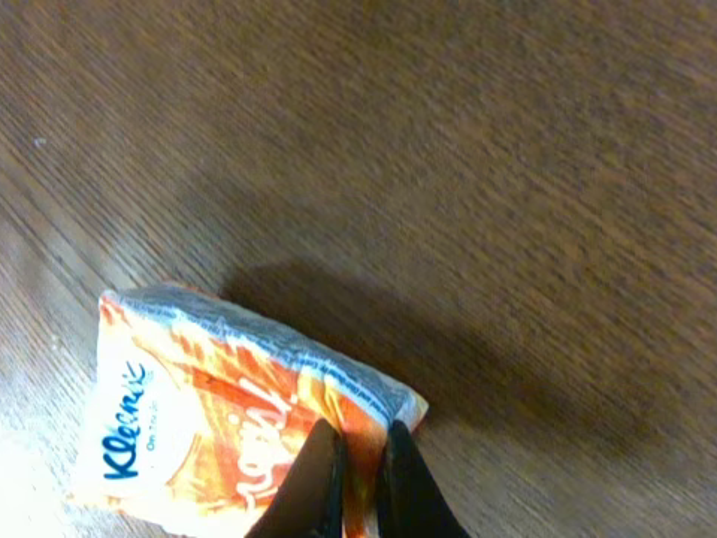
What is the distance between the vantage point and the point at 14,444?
6.54 inches

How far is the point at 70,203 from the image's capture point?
156 millimetres

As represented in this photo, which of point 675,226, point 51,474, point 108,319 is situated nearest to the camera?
point 675,226

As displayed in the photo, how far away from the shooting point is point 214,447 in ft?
0.352

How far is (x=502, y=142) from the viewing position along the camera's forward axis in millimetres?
104

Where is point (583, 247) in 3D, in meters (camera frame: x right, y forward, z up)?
(0.046, 0.098, 0.004)

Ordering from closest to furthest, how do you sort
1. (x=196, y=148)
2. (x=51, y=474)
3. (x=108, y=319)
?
(x=108, y=319) → (x=196, y=148) → (x=51, y=474)

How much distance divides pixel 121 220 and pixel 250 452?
85 mm

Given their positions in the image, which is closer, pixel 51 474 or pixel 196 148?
pixel 196 148

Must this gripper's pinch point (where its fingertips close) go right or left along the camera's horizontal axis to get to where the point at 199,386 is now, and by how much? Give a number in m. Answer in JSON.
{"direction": "left", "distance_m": 0.035}

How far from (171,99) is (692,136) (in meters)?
0.130

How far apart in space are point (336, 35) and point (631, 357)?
0.099 metres

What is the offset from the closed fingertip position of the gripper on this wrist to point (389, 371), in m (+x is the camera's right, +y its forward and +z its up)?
(0.007, 0.019, 0.011)

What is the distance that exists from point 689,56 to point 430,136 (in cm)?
5.1

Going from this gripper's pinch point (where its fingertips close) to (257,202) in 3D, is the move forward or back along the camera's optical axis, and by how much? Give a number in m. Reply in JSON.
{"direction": "forward", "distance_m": 0.033}

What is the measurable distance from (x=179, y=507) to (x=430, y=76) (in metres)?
0.114

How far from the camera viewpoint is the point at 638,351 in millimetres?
94

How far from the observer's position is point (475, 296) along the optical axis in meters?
0.106

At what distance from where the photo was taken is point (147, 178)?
14.3cm

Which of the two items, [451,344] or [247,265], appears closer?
[451,344]

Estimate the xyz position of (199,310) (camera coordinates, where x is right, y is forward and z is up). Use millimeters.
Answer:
(-36, 109, -9)

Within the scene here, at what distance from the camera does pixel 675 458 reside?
0.092 metres

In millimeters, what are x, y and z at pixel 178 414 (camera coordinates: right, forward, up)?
(-41, 109, -33)

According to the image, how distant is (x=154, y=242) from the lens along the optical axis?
0.142 meters

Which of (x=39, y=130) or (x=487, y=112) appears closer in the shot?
(x=487, y=112)

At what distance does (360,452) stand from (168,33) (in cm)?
12.8

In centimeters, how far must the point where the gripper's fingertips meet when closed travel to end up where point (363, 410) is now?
1.1
